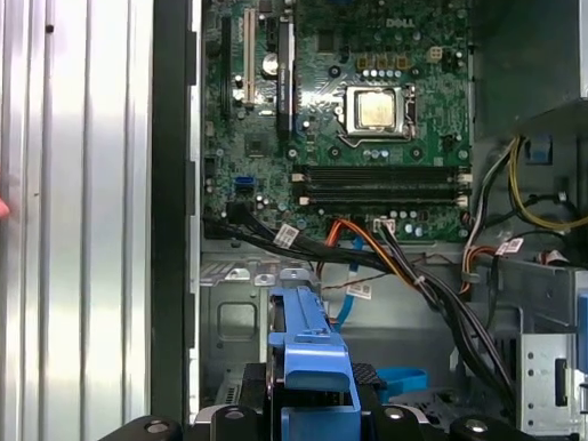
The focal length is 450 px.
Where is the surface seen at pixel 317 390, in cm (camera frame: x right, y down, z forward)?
(0.6, 4.6, 12.4)

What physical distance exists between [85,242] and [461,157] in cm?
36.5

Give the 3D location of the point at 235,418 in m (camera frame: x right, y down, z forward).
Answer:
(-0.014, 0.048, 0.110)

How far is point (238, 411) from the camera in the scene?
11.4 cm

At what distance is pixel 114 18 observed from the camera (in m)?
0.428

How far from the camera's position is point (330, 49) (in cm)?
42.0

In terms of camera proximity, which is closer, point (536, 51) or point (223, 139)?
point (536, 51)

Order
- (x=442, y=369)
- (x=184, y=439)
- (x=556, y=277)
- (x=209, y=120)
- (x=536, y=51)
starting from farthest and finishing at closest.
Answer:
(x=442, y=369), (x=209, y=120), (x=536, y=51), (x=556, y=277), (x=184, y=439)

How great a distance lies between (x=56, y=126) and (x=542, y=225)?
451 millimetres

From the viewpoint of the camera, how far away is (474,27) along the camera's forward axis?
0.430 m

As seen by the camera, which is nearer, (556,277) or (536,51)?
(556,277)

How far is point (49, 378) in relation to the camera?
0.426m

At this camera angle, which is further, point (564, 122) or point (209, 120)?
point (209, 120)

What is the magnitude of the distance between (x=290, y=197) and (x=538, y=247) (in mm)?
235

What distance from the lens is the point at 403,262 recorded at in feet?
1.210

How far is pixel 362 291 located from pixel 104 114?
293 millimetres

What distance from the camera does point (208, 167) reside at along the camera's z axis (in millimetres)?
412

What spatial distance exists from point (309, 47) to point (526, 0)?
179mm

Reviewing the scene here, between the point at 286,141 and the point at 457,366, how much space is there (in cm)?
24.2

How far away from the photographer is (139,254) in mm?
428

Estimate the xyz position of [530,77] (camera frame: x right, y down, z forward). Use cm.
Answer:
(17.7, -10.7, 34.0)

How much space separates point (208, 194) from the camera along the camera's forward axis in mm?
412

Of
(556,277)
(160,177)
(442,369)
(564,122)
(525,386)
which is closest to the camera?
(160,177)
